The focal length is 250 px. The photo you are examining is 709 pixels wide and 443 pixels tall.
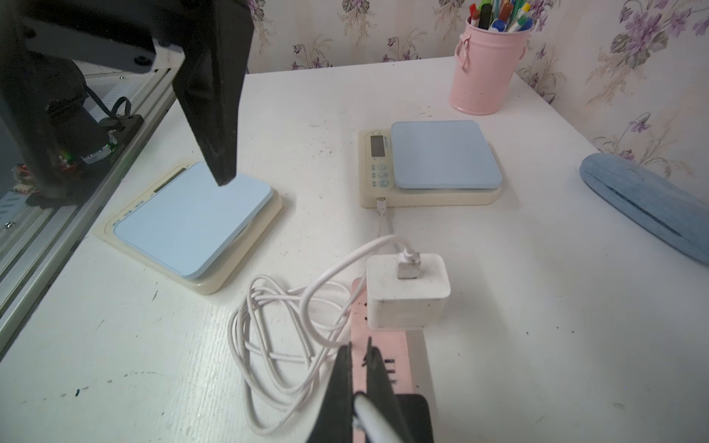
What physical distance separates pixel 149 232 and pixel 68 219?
16.7 centimetres

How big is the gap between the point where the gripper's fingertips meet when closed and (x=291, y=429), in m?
0.143

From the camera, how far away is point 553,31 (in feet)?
1.495

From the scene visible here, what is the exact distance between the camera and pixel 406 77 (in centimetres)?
52.6

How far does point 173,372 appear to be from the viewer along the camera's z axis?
0.213 meters

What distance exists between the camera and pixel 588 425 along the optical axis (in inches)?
7.24

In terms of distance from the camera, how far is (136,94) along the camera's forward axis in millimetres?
512

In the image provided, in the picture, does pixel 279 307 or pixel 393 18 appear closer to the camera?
pixel 279 307

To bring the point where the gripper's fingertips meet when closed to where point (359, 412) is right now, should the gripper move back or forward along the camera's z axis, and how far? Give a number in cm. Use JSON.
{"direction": "back", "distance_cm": 2.8}

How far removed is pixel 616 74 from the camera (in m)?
0.364

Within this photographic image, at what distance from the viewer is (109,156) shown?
0.379m

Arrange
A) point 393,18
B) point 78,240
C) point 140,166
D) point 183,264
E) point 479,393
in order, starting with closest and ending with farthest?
point 479,393 < point 183,264 < point 78,240 < point 140,166 < point 393,18

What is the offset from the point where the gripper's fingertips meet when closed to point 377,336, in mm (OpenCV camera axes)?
(16, 36, 103)

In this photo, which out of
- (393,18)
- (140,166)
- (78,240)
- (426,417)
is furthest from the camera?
(393,18)

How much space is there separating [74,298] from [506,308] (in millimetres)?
433

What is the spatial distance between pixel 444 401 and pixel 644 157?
16.27 inches

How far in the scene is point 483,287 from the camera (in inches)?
9.80

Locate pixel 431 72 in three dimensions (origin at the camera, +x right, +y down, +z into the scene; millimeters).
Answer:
(162, -298, 538)

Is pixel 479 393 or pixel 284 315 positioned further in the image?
pixel 284 315

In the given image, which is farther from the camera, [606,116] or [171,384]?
[606,116]

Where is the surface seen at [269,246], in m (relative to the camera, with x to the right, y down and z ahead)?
(-0.100, 0.028, 0.286)

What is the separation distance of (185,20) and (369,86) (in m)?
0.427

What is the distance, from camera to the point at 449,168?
0.304 metres

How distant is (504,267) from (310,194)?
0.242 meters

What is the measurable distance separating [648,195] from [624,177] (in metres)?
0.029

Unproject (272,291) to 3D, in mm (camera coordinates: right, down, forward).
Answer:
(-83, 66, 245)

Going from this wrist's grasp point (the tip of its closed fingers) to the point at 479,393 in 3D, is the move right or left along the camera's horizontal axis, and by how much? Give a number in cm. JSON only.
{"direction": "right", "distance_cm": 9.7}
